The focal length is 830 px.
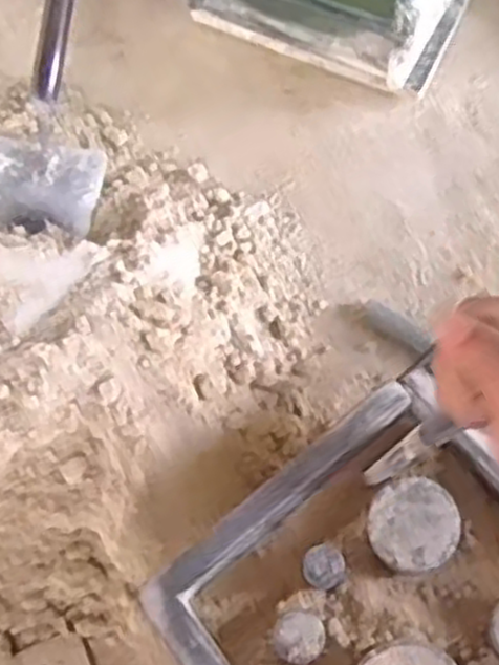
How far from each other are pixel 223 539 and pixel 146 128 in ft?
1.37

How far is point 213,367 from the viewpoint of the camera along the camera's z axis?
659 mm

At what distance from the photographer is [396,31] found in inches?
26.98

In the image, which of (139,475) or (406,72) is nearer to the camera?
(139,475)

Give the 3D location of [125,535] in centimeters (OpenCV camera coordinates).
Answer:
(-8.7, 14.4, 60.8)

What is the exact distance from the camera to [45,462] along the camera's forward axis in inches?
24.56

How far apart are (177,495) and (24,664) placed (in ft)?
0.53

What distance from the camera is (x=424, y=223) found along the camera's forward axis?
0.73 metres

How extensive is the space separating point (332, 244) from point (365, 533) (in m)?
0.28

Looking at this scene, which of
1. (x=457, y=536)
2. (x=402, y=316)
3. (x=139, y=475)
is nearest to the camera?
(x=457, y=536)

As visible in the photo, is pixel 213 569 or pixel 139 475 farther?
pixel 139 475

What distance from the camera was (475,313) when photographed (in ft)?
1.12

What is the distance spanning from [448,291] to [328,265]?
0.352 feet

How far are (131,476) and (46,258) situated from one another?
0.19 m

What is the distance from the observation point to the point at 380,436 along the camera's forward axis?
55.8 centimetres

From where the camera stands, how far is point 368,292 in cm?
71.8

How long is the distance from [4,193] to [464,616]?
20.06 inches

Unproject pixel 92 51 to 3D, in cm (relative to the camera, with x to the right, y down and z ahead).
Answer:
(-15.6, -27.9, 82.1)

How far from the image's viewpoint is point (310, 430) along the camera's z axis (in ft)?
2.21

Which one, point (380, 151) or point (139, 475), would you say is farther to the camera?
point (380, 151)

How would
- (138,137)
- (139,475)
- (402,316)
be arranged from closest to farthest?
(139,475) → (402,316) → (138,137)

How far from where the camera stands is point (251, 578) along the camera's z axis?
0.56m

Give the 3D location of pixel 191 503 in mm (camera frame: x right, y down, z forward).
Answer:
(-42, 125, 619)
